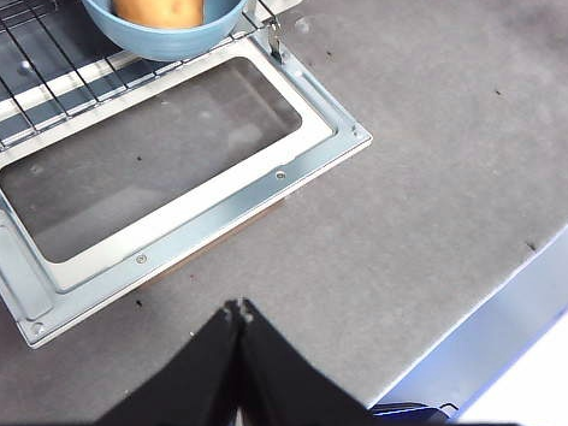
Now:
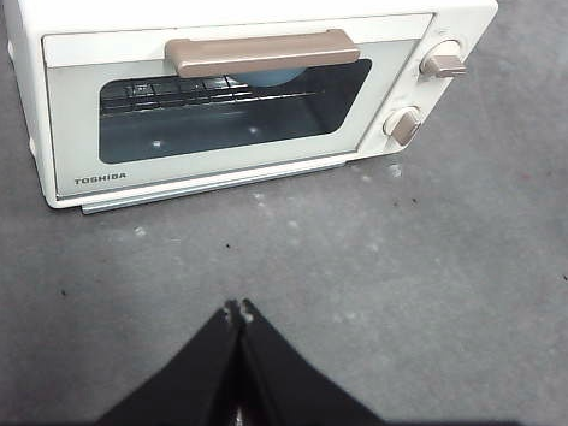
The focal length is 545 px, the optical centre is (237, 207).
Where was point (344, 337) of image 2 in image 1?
[284, 219]
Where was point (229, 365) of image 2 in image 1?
on the gripper
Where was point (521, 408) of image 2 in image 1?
[473, 237]
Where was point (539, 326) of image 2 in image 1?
[478, 150]
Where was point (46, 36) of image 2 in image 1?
out of view
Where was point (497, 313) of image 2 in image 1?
[434, 149]
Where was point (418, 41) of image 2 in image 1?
out of view
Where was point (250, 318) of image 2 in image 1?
on the gripper
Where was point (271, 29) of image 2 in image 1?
out of view
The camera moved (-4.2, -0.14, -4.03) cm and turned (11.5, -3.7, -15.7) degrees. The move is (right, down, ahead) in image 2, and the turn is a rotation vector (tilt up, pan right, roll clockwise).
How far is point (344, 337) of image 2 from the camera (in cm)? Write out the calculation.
In image 1: (284, 219)
Lens distortion: small
Corrected for the turn = (284, 219) rotated by (-11.5, 3.7, 15.7) degrees = (301, 347)
Disparity in x = 301 - 344 = -43 px
Pixels from centre = 301 - 237 = 64 px
Depth = (focal length * move right - pixels from centre * move ahead) / disparity = (545 * (-4.2) - 64 * (-4.03)) / (-43) = (-2289 - (-257.92)) / (-43) = -2031.08 / (-43) = 47.2 cm
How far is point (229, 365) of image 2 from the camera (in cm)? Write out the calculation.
In image 1: it moves with the camera, so can't triangulate
Estimated depth: about 10.1 cm
